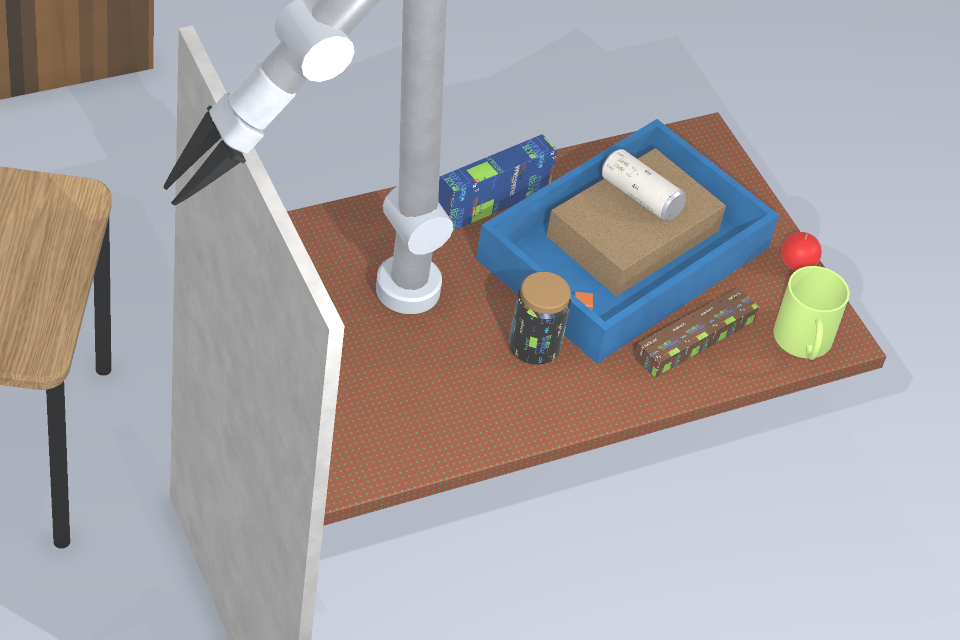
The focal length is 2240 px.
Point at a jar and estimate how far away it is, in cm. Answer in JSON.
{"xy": [540, 318], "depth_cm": 316.4}
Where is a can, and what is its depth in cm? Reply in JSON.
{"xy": [644, 185], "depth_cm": 336.8}
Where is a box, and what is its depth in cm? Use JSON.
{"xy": [696, 332], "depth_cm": 327.6}
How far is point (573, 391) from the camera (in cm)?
322.1
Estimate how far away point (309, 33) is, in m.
2.76
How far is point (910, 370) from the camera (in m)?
4.23
